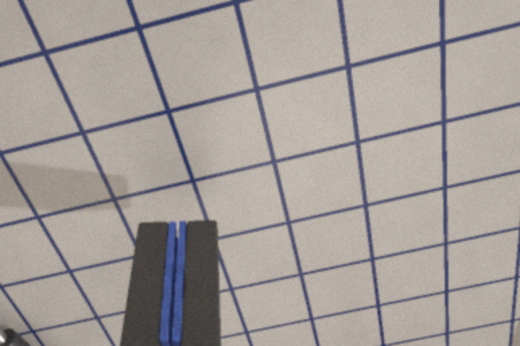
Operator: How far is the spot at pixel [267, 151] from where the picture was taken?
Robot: Roughly 13.3 centimetres.
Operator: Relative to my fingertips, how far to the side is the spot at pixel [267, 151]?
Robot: 2.2 centimetres to the right.
